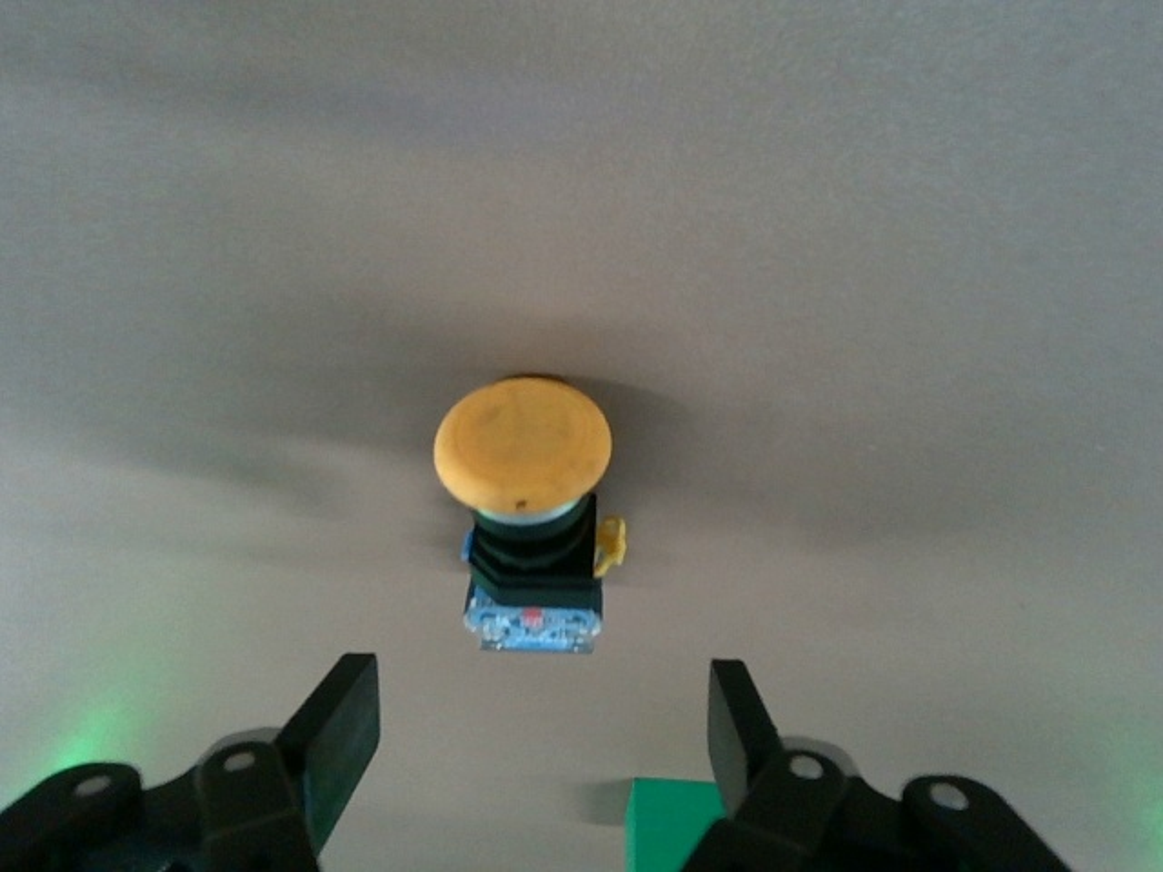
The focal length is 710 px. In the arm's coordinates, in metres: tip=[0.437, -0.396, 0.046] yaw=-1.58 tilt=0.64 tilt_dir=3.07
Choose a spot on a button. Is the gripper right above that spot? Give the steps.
Button: at (524, 500)
Going straight down, the gripper lands at: (550, 622)
Offset right in the image: about -0.002 m
Offset up in the image: about 0.052 m
Image right, in the arm's axes = (cos(yaw), sin(yaw)) = (cos(-1.58), sin(-1.58)) = (-0.009, -1.000)
Image up, in the arm's axes = (-sin(yaw), cos(yaw)) = (1.000, -0.009)
Move = offset right * image right + offset up * image up = -0.002 * (-0.009, -1.000) + 0.052 * (1.000, -0.009) = (0.052, 0.002) m
Target = tip + move = (0.437, -0.396) + (0.052, 0.002) = (0.489, -0.394) m
Distance to move = sqrt(0.052^2 + 0.002^2) = 0.052 m
Lined up (within 0.02 m)? 0.052 >= 0.02, so no
